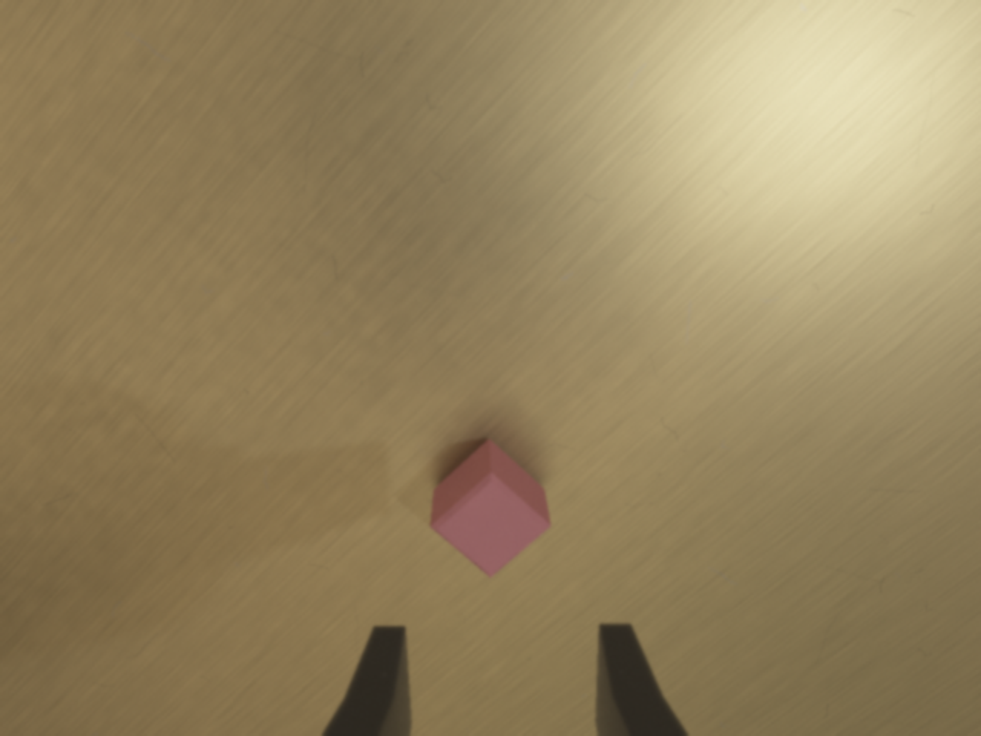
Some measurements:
Operator: Let me know the depth of the cube at (489,509). Use centimetres. A rough figure will do.
Robot: 20 centimetres.
Operator: Looking at the wrist camera feed, what's the up/down separation between the spot at pixel (406,146) and the gripper's pointing line in centimetres? A rough figure will do.
Robot: 8 centimetres up.
Operator: Does the spot at pixel (265,330) lie left or right of the jaws?
Robot: Left.
Operator: Quick one: fingertip distance to the spot at pixel (572,241) in centimetres? A rough figure will do.
Robot: 11 centimetres.
